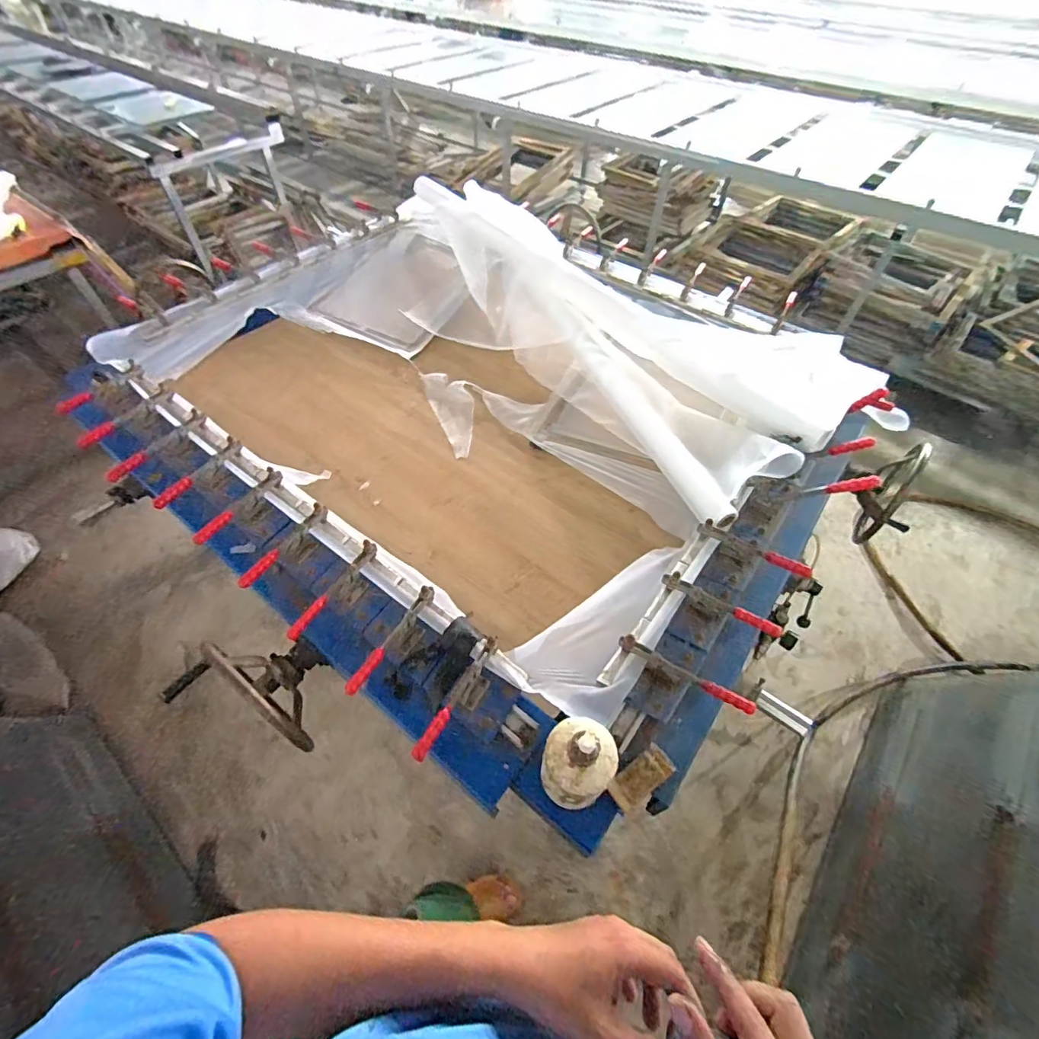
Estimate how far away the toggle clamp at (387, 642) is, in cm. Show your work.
Edge pixels: (432, 588), (346, 695)
True span ≈ 23.6 cm
Span in pixels = √((432 - 346)² + (695 - 588)²) = 137 px
Focal length ≈ 480 px
Depth = focal length · true span / span in pixels = 480 · 23.6 / 137 = 82.7 cm
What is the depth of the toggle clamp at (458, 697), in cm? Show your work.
Edge pixels: (495, 639), (414, 760)
True span ≈ 23.4 cm
Span in pixels = √((495 - 414)² + (760 - 639)²) = 146 px
Depth = focal length · true span / span in pixels = 480 · 23.4 / 146 = 76.9 cm
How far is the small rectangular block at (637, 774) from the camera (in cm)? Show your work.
Edge pixels: (615, 804), (668, 757)
True span ≈ 11.0 cm
Span in pixels = √((668 - 615)² + (804 - 757)²) = 71 px
Depth = focal length · true span / span in pixels = 480 · 11.0 / 71 = 74.4 cm
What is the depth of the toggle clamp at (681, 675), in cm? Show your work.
Edge pixels: (620, 641), (754, 714)
True span ≈ 25.0 cm
Span in pixels = √((754 - 620)² + (714 - 641)²) = 153 px
Depth = focal length · true span / span in pixels = 480 · 25.0 / 153 = 78.4 cm
